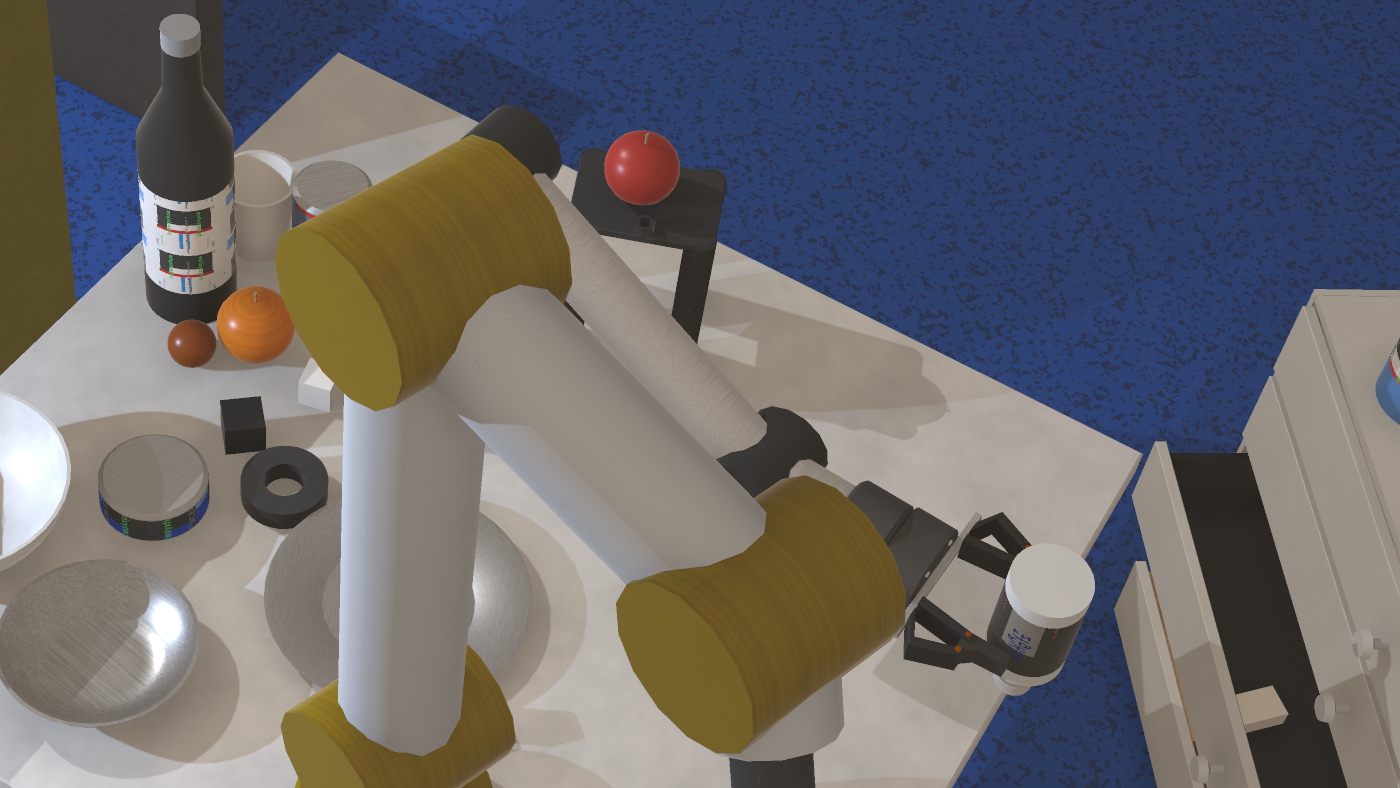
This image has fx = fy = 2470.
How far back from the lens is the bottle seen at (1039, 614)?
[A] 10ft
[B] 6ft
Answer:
B
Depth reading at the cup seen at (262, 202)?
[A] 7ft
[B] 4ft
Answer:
A
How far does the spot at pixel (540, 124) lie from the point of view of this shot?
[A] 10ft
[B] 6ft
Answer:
B
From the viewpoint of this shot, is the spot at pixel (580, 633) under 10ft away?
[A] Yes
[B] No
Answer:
A
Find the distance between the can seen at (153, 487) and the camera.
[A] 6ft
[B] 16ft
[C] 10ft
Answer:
A
